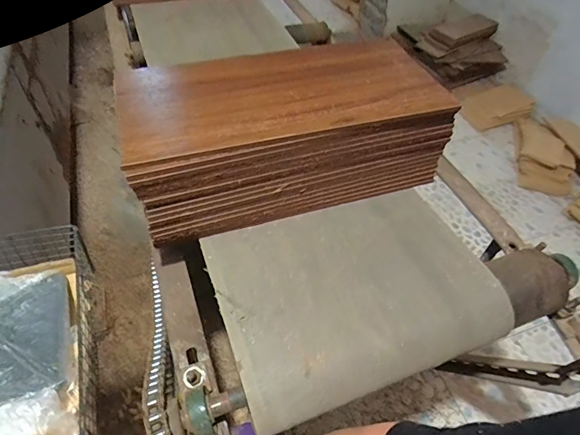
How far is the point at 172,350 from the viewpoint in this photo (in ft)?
1.907

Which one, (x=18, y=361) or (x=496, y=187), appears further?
(x=496, y=187)

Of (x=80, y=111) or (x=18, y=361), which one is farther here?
(x=80, y=111)

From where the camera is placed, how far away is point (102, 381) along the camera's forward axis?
1138 millimetres

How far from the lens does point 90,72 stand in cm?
227.9

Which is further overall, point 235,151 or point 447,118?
point 447,118

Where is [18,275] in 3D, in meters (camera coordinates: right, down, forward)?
(-0.319, 0.067, 0.464)

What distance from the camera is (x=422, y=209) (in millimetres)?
694

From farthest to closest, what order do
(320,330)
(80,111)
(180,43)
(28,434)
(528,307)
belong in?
(80,111) > (180,43) > (528,307) > (320,330) > (28,434)

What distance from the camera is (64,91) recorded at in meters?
1.793

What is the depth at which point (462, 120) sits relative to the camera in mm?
2261

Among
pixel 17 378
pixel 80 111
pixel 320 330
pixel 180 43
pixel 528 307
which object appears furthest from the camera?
pixel 80 111

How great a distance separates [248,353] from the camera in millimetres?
496

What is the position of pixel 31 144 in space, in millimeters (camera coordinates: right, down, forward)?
(-757, -212, 1157)

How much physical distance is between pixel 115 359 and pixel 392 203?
38.47 inches

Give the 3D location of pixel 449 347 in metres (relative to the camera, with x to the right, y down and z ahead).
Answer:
(0.216, 0.175, 0.534)

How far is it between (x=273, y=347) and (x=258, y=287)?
0.308ft

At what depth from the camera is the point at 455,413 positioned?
1146 millimetres

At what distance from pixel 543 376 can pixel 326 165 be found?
59.7cm

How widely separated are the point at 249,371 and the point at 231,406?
0.063 metres

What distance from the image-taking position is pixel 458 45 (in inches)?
89.34

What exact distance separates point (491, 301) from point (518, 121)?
6.913 ft

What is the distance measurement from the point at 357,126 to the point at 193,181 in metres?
0.248
